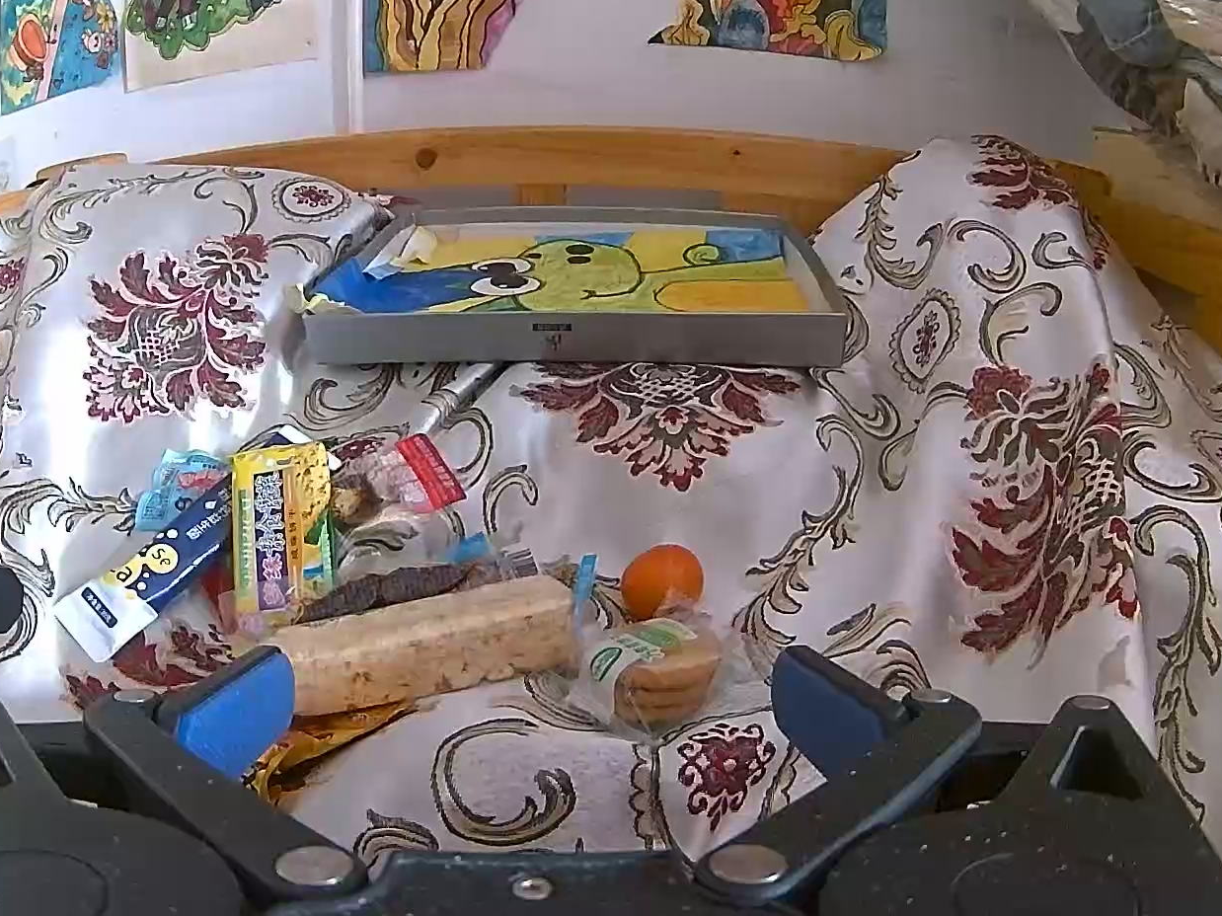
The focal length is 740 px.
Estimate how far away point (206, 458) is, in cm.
41.5
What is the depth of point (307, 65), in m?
0.68
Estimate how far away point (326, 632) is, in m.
0.28
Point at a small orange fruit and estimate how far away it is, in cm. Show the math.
Location: (663, 576)
Edges: (622, 592), (701, 566)
Apparent span = sqrt((701 - 622)^2 + (592 - 566)^2) = 83 px
Physical span: about 3.7 cm
Distance from the camera = focal length * physical span / apparent span = 740 * 3.7 / 83 = 33.0 cm
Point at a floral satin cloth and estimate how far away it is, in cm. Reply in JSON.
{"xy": [1031, 496], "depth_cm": 28.4}
